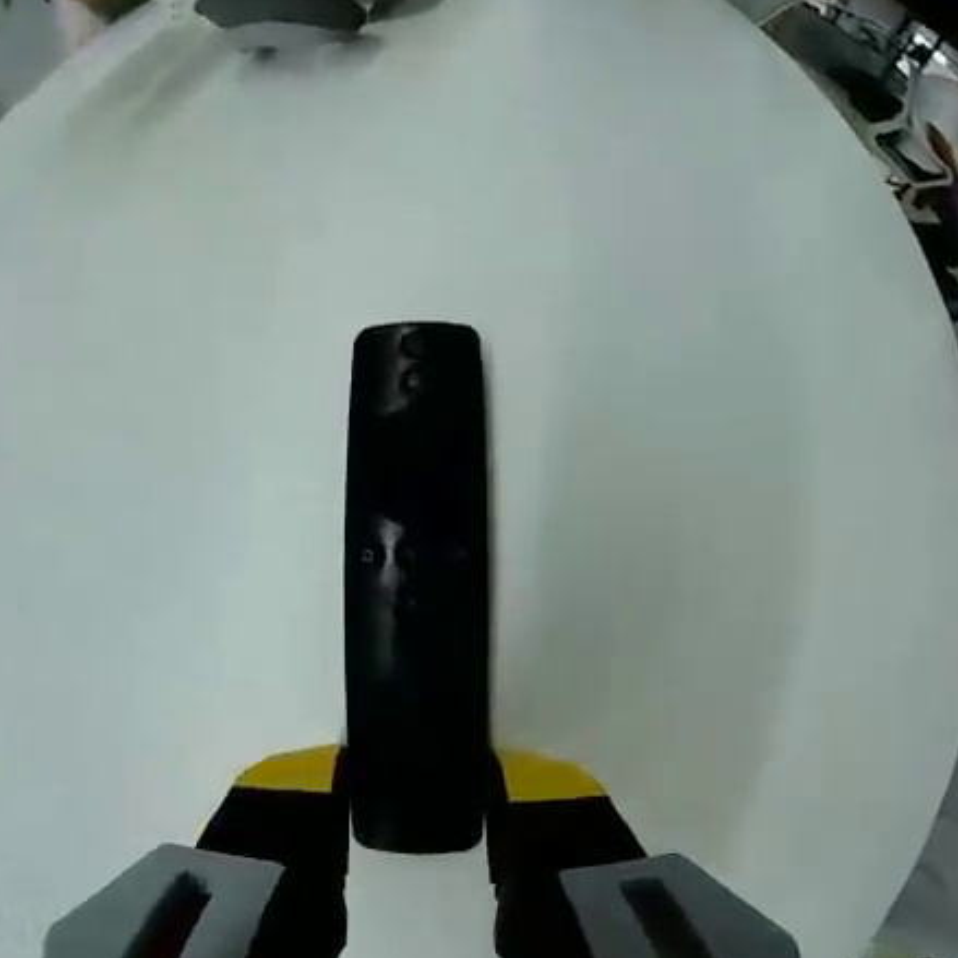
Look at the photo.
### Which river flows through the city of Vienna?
The Danube

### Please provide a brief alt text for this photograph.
Robotic gripper around a long black object

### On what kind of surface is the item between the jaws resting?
A smooth white tabletop

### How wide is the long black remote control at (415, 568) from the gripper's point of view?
about 1.4 in

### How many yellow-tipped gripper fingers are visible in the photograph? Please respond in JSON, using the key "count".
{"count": 2}

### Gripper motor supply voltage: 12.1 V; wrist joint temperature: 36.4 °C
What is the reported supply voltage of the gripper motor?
The gripper motor supply voltage is 12.1 V.

